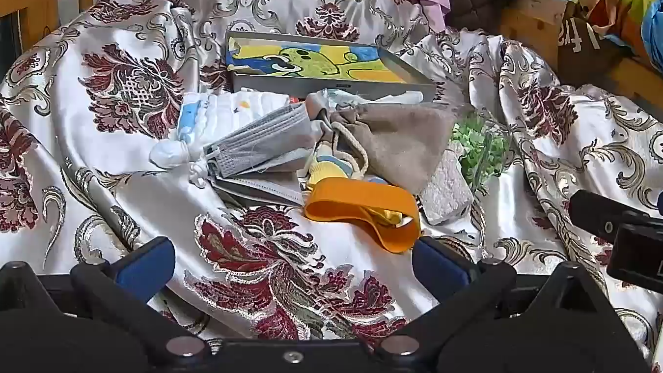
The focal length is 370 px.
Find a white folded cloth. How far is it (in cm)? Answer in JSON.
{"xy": [226, 110], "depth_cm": 36.2}
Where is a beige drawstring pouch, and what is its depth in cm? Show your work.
Location: (393, 140)
Endpoints: (339, 106), (441, 155)
Apparent size = sqrt((441 - 339)^2 + (155 - 106)^2) = 113 px
Physical size: about 12.7 cm
Distance = focal length * physical size / apparent size = 370 * 12.7 / 113 = 41.6 cm
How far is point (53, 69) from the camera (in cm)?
33.5
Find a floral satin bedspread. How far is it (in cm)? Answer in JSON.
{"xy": [59, 147], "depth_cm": 26.4}
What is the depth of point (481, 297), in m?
0.075
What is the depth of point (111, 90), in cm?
35.8
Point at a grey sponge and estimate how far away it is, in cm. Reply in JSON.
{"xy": [447, 189], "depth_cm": 35.9}
